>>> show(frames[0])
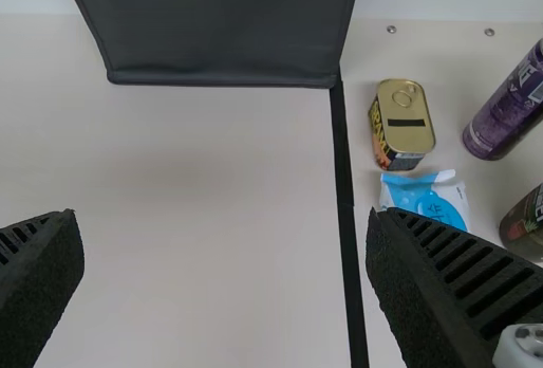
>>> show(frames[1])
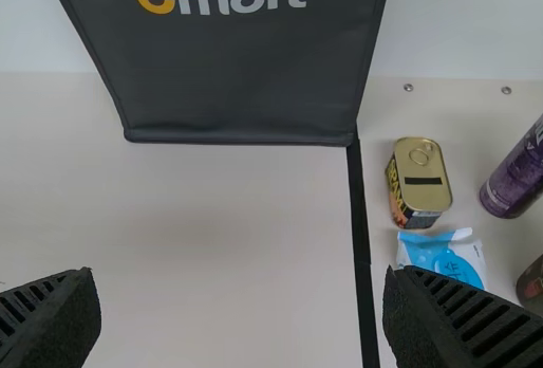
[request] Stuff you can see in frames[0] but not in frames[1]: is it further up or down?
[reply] down
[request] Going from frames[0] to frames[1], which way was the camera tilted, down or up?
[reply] up
